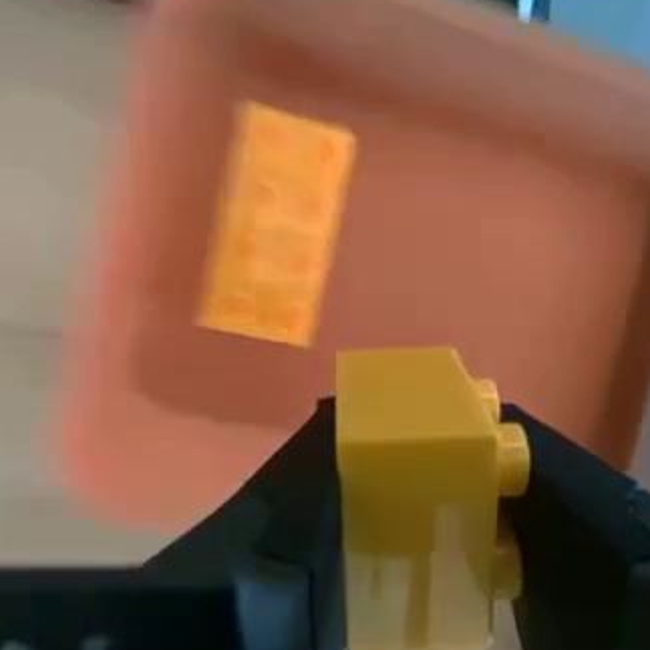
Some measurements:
1. Can I get the width of the yellow block at (292, 155)? Tell me briefly.
4 cm, roughly.
2. Actual length of the yellow block at (292, 155), please. Answer in a sentence.
That's around 7 cm.
3. From the camera, how far is the yellow block at (292, 155)? Tell me briefly.
22 cm.
